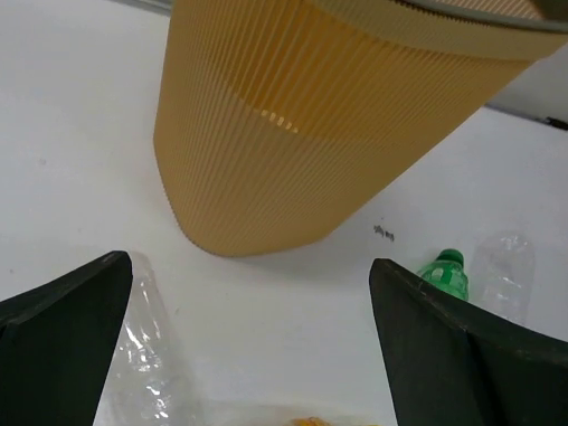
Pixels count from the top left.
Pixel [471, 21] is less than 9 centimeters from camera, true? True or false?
False
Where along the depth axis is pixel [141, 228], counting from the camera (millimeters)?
Around 413 millimeters
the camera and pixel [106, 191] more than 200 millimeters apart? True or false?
True
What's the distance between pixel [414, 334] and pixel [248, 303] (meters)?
Around 0.323 meters
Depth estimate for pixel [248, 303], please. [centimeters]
Around 41.7 centimeters
